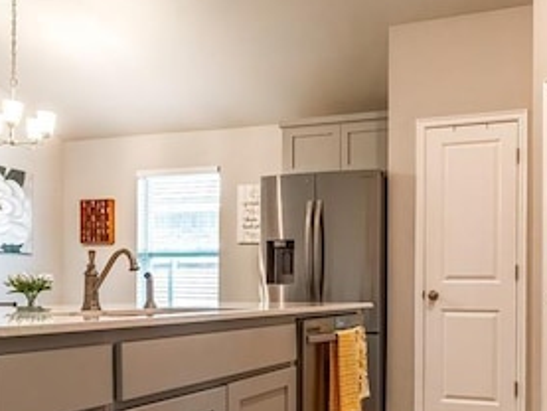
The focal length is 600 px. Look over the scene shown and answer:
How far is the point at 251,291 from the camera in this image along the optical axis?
5765mm

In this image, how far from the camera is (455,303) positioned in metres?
3.88

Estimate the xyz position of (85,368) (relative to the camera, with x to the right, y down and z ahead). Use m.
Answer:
(-0.43, 0.38, 1.41)

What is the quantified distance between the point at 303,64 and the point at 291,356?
3275mm

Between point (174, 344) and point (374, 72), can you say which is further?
point (374, 72)

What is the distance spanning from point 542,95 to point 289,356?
211 cm

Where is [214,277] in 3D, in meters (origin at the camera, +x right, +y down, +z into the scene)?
(-0.56, 0.74, 6.02)

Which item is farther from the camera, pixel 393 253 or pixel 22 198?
pixel 22 198

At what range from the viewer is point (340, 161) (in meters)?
5.03

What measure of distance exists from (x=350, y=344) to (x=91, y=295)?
113 cm

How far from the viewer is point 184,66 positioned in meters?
5.45

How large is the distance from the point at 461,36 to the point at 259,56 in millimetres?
1691

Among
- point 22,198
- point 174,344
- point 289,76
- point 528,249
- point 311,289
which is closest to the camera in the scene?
point 174,344

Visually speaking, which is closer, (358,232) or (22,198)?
(358,232)

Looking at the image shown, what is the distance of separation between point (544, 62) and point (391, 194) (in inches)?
53.2

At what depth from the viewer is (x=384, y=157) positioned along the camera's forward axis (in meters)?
4.93

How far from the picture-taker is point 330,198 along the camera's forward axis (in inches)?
172

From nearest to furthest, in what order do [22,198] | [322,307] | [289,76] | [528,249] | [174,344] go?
1. [174,344]
2. [322,307]
3. [528,249]
4. [289,76]
5. [22,198]

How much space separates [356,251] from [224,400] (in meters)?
2.48

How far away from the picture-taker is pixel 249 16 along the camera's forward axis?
15.7 ft

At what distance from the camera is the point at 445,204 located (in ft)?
13.1

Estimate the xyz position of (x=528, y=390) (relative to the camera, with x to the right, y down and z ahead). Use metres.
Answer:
(1.64, 1.18, 3.55)

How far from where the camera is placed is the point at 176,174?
20.8 feet
